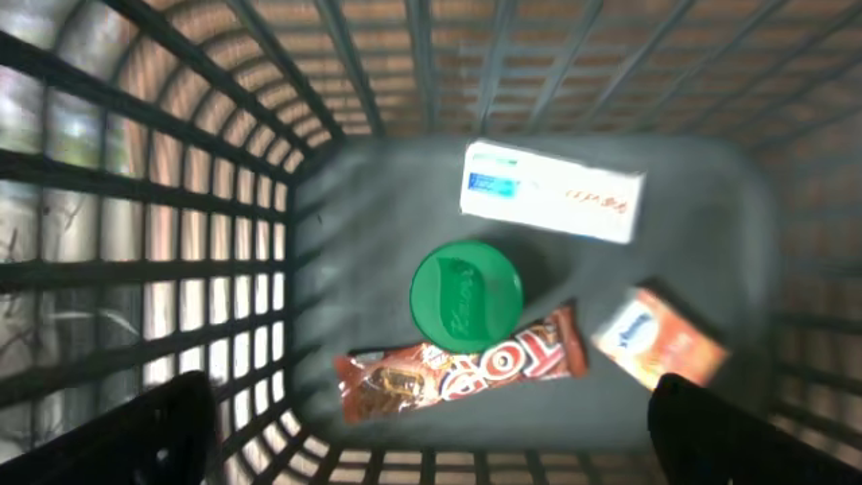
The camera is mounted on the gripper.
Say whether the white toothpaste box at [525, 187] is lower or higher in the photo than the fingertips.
higher

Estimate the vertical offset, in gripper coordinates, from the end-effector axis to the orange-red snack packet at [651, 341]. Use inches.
down: 4.9 inches

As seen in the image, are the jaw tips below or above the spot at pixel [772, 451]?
above

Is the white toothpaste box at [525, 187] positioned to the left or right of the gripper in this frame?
right

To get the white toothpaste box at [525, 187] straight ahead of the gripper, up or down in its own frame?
down

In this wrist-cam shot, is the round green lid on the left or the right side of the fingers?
right

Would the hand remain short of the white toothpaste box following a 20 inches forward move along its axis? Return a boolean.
false

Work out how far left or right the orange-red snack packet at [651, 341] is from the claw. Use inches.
right: 6.0 inches

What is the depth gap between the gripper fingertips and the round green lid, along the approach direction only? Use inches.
about 5.5 inches

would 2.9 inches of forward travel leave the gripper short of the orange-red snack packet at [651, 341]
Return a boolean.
true

